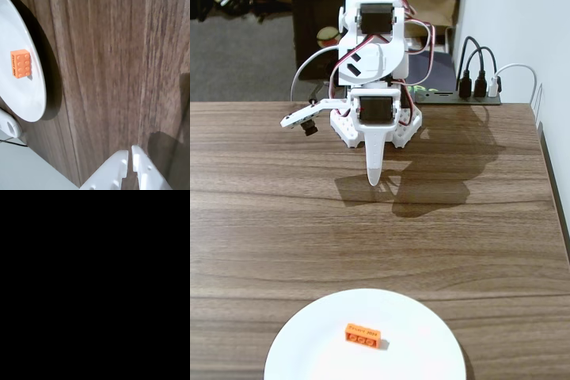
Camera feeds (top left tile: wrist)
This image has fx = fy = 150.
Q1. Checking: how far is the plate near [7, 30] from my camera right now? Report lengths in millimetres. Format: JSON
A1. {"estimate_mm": 216}

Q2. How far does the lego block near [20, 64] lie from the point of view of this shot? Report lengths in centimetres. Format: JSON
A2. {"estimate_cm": 19.2}

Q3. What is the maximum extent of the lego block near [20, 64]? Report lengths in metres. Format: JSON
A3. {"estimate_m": 0.035}

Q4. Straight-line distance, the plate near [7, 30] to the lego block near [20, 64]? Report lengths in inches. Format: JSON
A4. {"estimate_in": 2.7}

